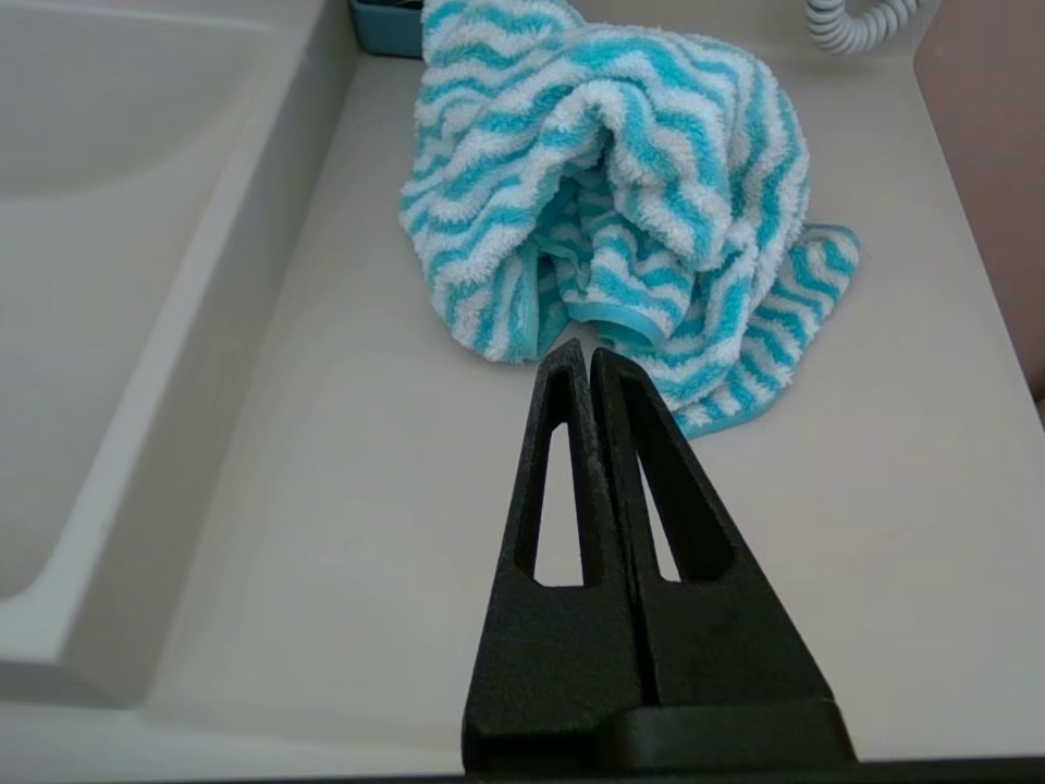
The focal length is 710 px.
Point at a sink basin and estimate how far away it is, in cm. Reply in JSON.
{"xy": [88, 137], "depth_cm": 41.1}
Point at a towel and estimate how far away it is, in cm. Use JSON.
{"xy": [577, 129], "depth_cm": 26.6}
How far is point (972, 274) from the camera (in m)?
0.380
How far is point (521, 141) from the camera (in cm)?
28.1
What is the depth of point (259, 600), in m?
0.279
